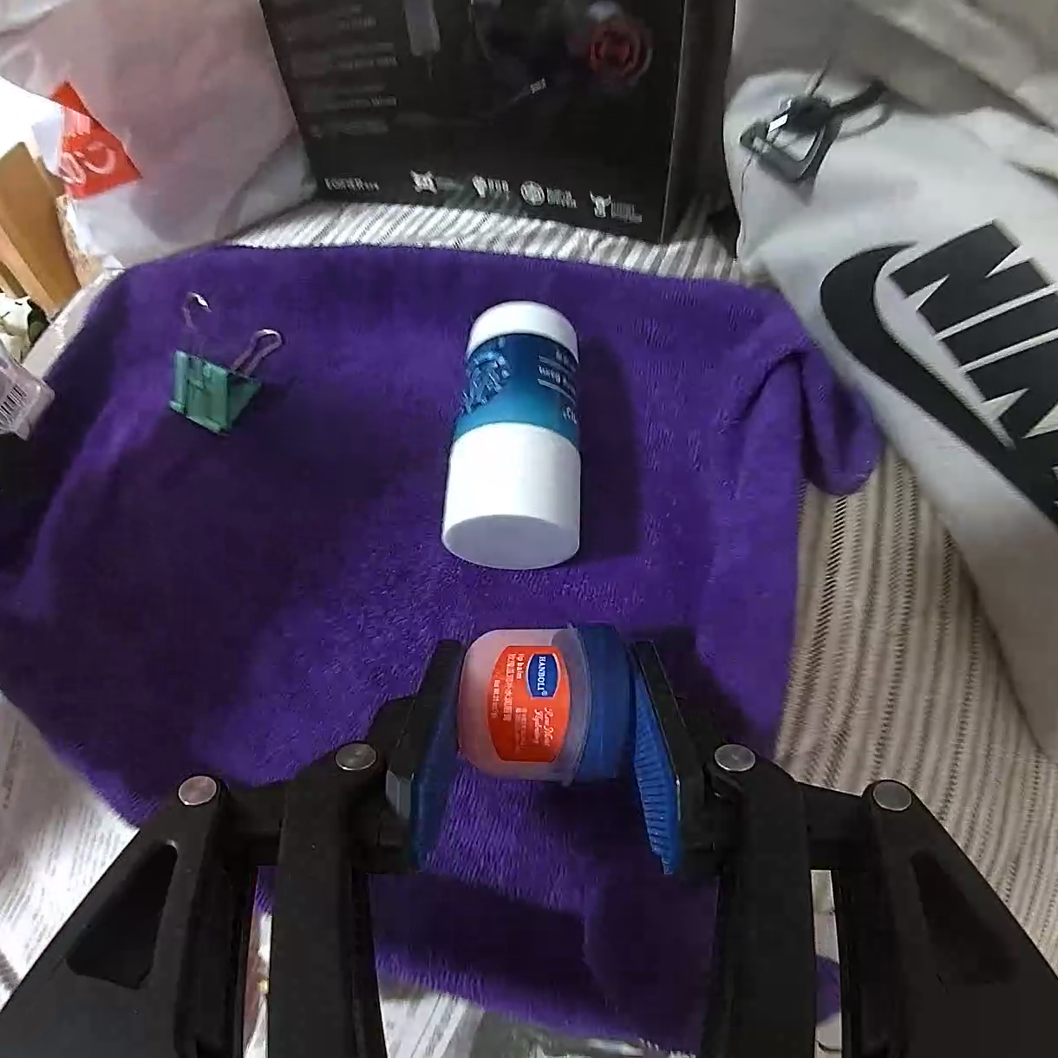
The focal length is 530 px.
1. Set the gripper width for the orange label @ (526, 703): how wide is it? I need it in millimeters. A rough figure will do. Reply in plain English.
The width of the orange label @ (526, 703) is 17mm.
